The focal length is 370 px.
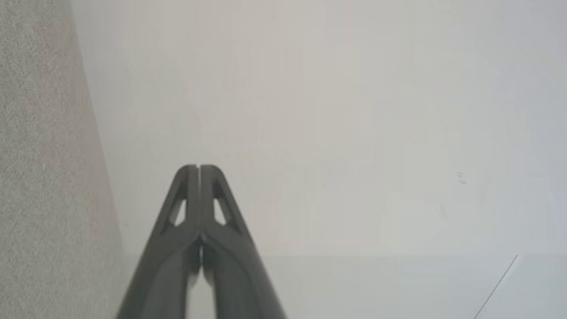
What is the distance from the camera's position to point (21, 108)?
0.720 feet

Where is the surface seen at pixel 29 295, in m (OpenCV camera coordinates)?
(-0.177, 0.098, 0.242)

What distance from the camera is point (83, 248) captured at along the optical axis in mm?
348

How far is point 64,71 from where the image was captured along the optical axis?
29.5cm

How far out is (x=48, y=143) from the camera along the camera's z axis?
26.4 centimetres

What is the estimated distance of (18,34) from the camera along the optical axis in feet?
0.695

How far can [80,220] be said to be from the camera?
34.1 cm

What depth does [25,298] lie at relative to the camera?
23.6 cm

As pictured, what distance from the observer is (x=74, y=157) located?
1.052ft

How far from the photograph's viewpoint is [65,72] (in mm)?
295
